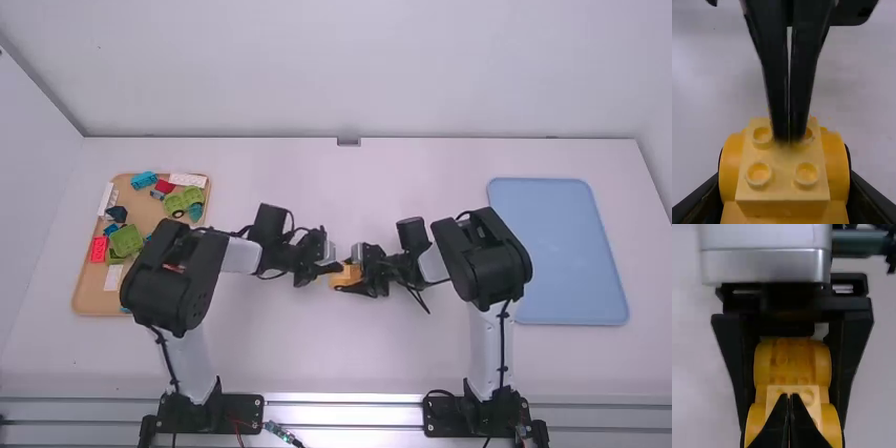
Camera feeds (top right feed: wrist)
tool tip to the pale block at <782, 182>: 32 mm
